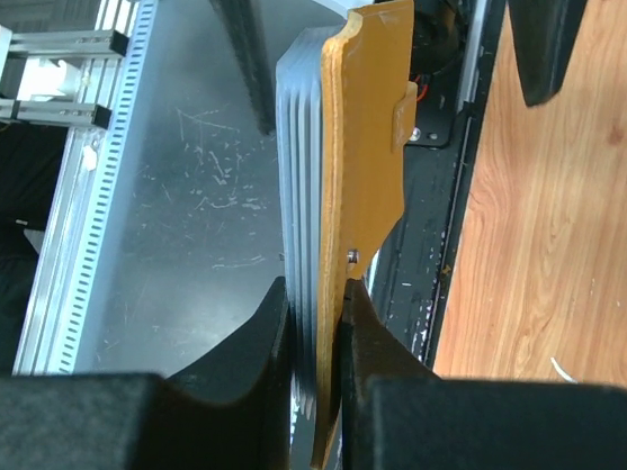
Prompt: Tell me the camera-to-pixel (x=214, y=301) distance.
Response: The camera is 57.9 cm from pixel (x=214, y=301).

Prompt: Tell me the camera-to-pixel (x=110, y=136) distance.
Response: The camera is 70.0 cm from pixel (x=110, y=136).

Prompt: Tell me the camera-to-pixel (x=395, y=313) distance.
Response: The camera is 47.0 cm from pixel (x=395, y=313).

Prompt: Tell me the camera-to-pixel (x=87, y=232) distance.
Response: The camera is 69.8 cm from pixel (x=87, y=232).

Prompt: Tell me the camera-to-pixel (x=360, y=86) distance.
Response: The camera is 10.1 cm from pixel (x=360, y=86).

